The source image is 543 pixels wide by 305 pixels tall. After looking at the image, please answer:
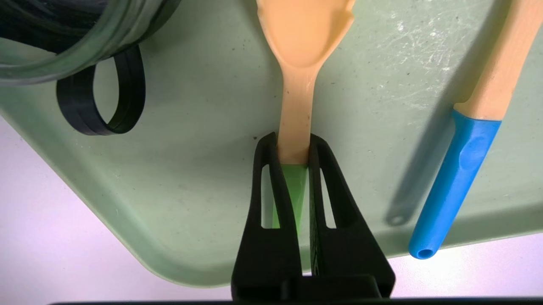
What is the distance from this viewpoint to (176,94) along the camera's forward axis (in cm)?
11.3

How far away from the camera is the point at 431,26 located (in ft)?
0.31

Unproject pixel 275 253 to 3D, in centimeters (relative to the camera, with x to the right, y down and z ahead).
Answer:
(0.2, 2.7, 7.2)

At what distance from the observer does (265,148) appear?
110 millimetres

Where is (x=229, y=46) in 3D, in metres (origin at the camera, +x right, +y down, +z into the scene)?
(-0.015, -0.039, 0.102)

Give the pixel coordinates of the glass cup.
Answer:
(64, 46)

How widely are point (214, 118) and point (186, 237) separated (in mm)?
84

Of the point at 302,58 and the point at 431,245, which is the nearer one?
the point at 302,58

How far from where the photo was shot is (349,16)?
0.291 feet

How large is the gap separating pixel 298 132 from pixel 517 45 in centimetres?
8.0

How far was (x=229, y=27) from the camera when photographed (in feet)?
0.32

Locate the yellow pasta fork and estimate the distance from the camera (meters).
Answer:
(297, 76), 0.095 meters

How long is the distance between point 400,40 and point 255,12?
53 millimetres

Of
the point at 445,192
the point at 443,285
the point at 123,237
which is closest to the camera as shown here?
the point at 445,192

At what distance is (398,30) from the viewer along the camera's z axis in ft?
0.32

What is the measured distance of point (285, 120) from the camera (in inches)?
4.15

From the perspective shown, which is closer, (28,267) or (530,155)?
(530,155)

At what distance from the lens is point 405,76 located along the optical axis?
10.6 centimetres

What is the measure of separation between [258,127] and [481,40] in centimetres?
9.0
